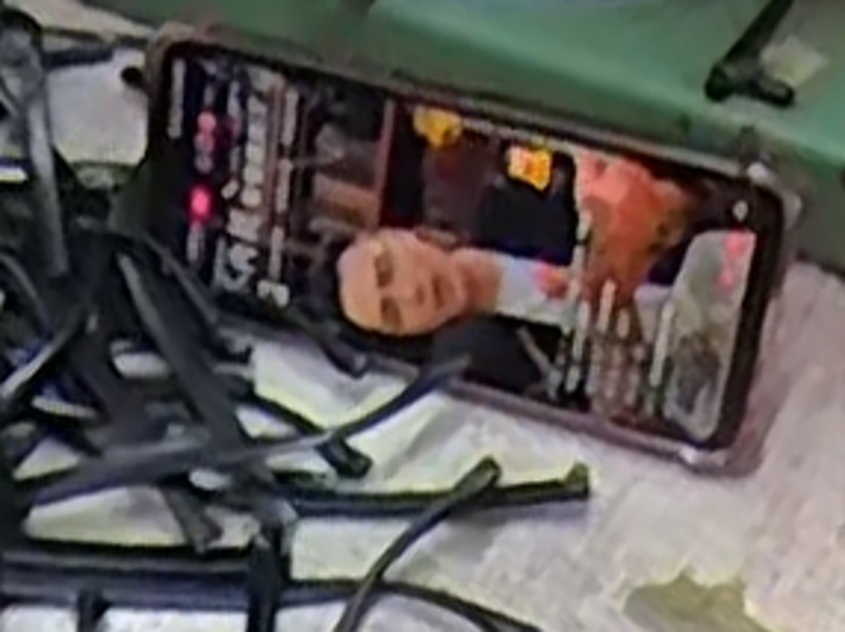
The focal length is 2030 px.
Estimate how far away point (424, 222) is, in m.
0.495
